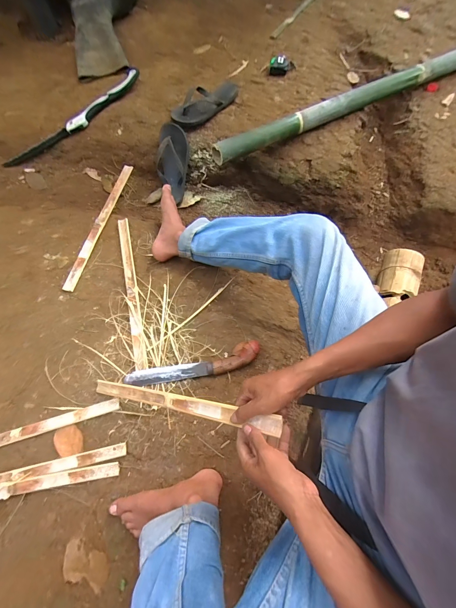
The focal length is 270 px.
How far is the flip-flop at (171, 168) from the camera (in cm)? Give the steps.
Edge pixels: (182, 130), (176, 204)
Physical span ≈ 26.1 cm
Apparent span = √((182 − 176)² + (204 − 130)²) = 74 px
Distance from the camera = focal length × physical span / apparent span = 270 × 26.1 / 74 = 95.2 cm
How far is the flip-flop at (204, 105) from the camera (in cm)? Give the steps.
Edge pixels: (175, 123), (231, 82)
Physical span ≈ 24.8 cm
Apparent span = √((231 − 175)² + (123 − 82)²) = 69 px
Distance from the camera = focal length × physical span / apparent span = 270 × 24.8 / 69 = 97.0 cm
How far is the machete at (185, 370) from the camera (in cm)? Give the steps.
Edge pixels: (123, 383), (259, 348)
Physical span ≈ 35.2 cm
Apparent span = √((259 − 123)² + (383 − 348)²) = 140 px
Distance from the camera = focal length × physical span / apparent span = 270 × 35.2 / 140 = 67.9 cm
